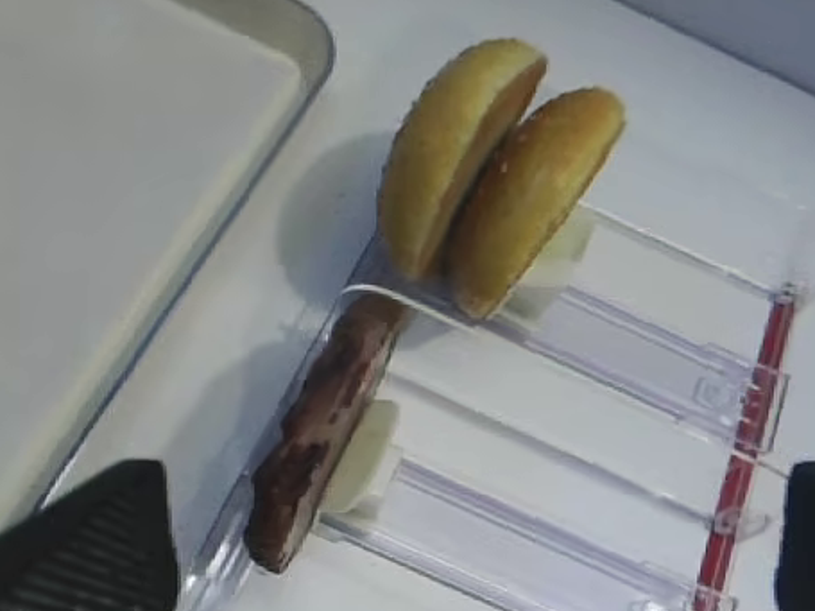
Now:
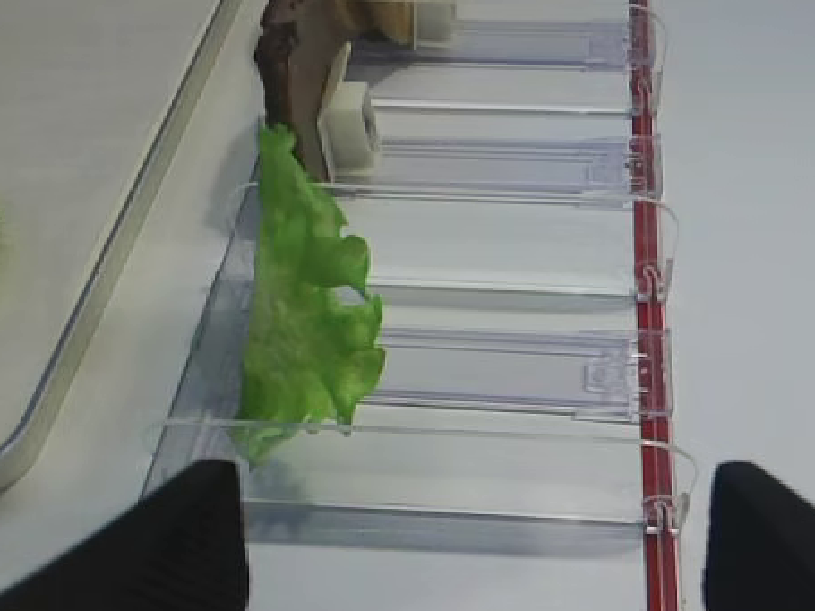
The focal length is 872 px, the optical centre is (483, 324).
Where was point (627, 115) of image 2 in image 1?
[706, 523]
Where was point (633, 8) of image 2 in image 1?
[766, 335]
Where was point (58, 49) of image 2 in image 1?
[35, 121]
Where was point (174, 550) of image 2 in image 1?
on the gripper
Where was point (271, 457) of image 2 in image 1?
out of view
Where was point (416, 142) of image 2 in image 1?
[441, 469]
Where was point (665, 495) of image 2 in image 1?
out of view
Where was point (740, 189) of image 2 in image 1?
out of view
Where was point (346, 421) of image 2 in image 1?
out of view
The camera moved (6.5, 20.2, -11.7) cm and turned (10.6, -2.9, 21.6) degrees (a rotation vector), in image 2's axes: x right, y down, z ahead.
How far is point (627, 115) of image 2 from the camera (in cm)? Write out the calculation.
Match in image 1: (706, 523)
Lens distortion: small
Corrected for the turn = (706, 523) rotated by (-10.6, 2.9, -21.6) degrees = (859, 589)
Disparity in y = 589 - 115 = 474 px
Pixels from centre = 589 - 324 = 265 px
Depth = (focal length · move down - pixels from centre · move ahead) / disparity = (872 · 20.2 - 265 · (-11.7)) / 474 = (17614.4 - (-3100.5)) / 474 = 20714.9 / 474 = 43.7 cm
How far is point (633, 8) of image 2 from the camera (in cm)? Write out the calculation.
Match in image 1: (766, 335)
Lens distortion: small
Corrected for the turn = (766, 335) rotated by (-10.6, 2.9, -21.6) degrees = (831, 379)
Disparity in y = 379 - 8 = 371 px
Pixels from centre = 379 - 324 = 55 px
Depth = (focal length · move down - pixels from centre · move ahead) / disparity = (872 · 20.2 - 55 · (-11.7)) / 371 = (17614.4 - (-643.5)) / 371 = 18257.9 / 371 = 49.2 cm
